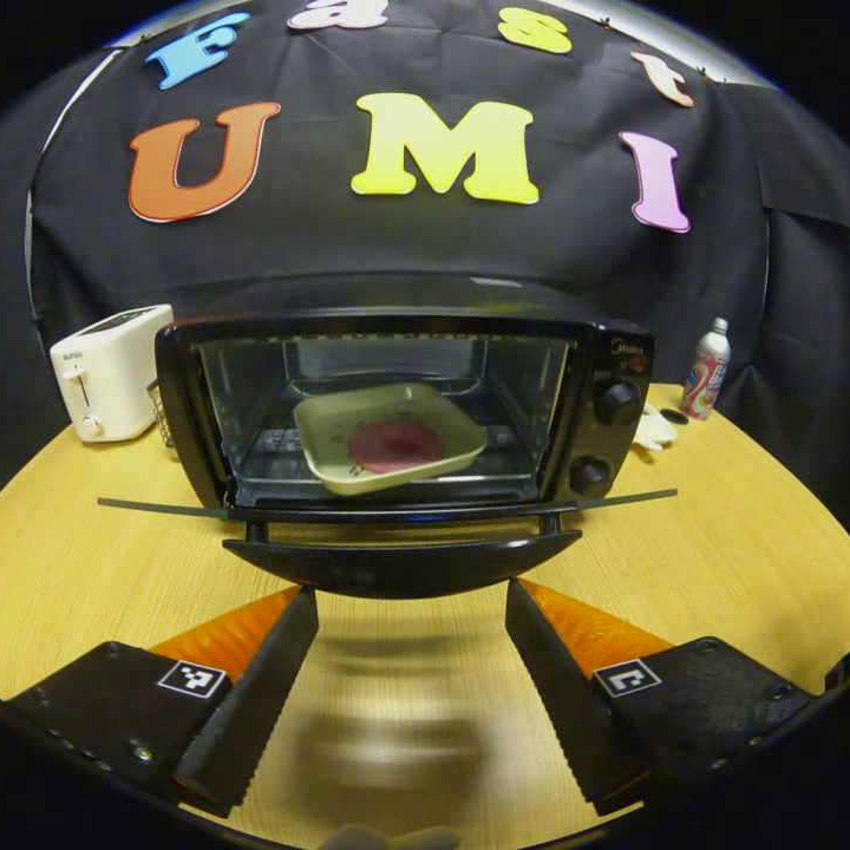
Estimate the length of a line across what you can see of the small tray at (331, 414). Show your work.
Real size ≈ 14.0 cm
Edges: (305, 453), (466, 414)
Apparent size = √((466 - 305)² + (453 - 414)²) = 166 px
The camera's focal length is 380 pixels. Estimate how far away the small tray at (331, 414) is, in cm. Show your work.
Distance = focal length × real size / apparent size = 380 × 14.0 / 166 = 32.0 cm
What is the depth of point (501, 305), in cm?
22.6
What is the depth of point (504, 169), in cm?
52.2
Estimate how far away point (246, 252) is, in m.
0.531
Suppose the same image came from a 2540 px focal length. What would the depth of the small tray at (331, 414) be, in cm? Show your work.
Distance = focal length × real size / apparent size = 2540 × 14.0 / 166 = 214.2 cm
